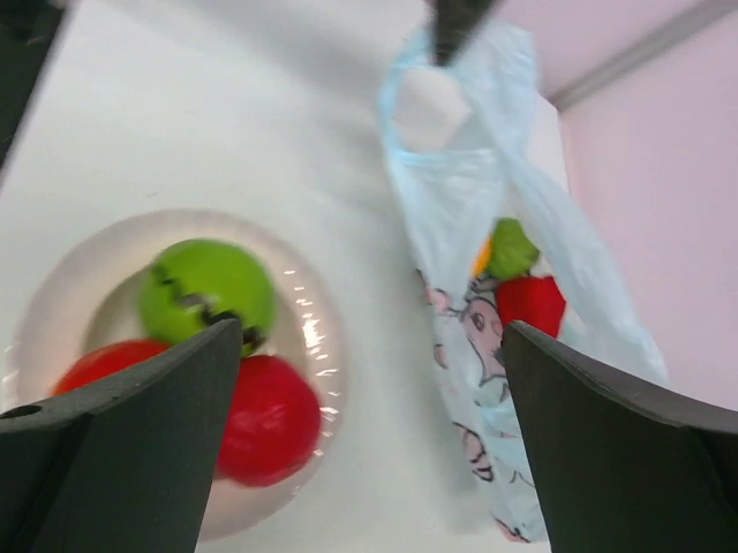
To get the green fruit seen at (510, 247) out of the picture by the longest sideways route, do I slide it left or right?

Left

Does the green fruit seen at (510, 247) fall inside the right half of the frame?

Yes

